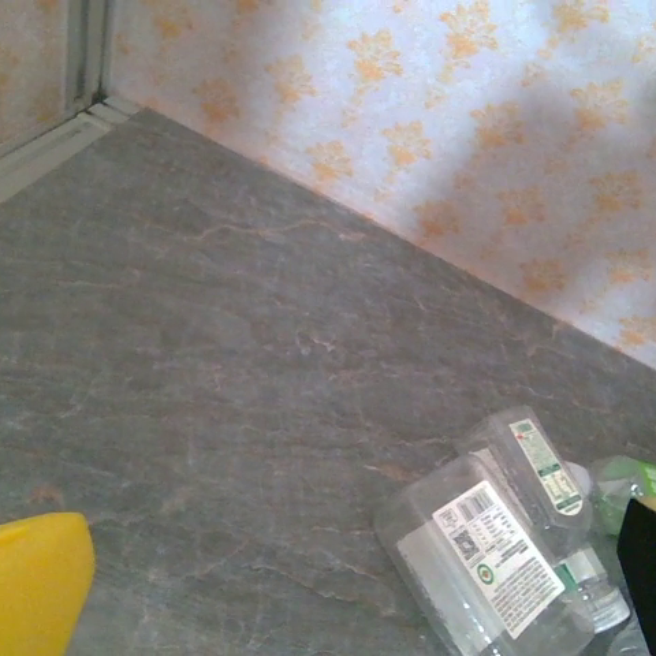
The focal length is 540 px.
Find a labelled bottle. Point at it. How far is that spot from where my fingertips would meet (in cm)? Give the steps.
Where the fingertips would meet: at (354, 528), depth: about 9.4 cm
Labelled bottle: at (473, 566), depth: about 33.4 cm
Ahead = object depth - fingertip depth = 33.4 - 9.4 = 24.0 cm
Right of the fingertips: about 7.8 cm
Down from the fingertips: about 11.4 cm
Distance = sqrt(ahead^2 + right^2 + down^2) = sqrt(24.0^2 + 7.8^2 + 11.4^2) = 27.7 cm
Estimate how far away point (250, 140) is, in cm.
62.3
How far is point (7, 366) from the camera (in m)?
0.354
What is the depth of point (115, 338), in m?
0.400
